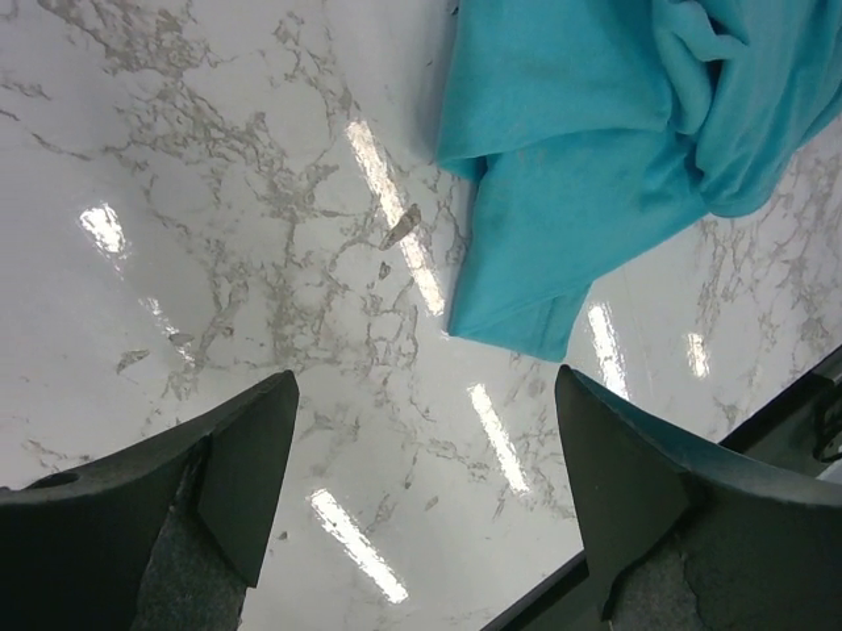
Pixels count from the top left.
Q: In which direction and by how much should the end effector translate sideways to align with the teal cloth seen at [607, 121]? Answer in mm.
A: right 87
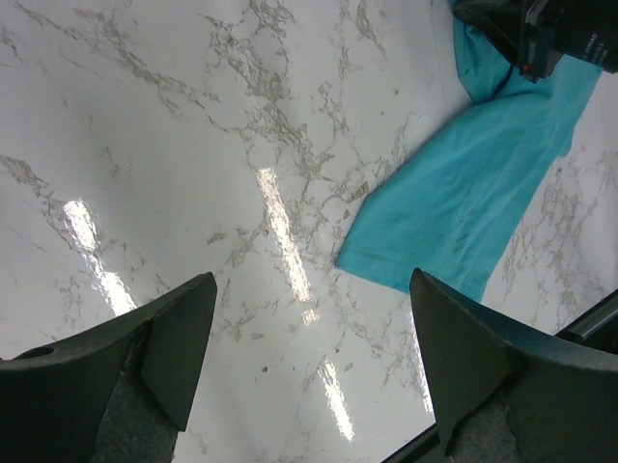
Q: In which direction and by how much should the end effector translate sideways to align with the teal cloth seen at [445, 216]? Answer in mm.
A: right 132
